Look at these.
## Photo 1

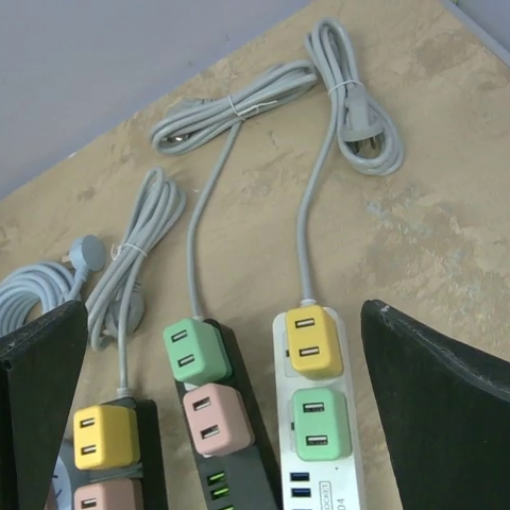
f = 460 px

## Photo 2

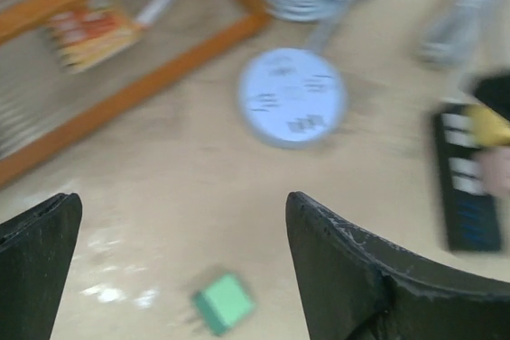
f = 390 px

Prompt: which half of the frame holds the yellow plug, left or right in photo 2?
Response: right

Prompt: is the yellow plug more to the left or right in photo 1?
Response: left

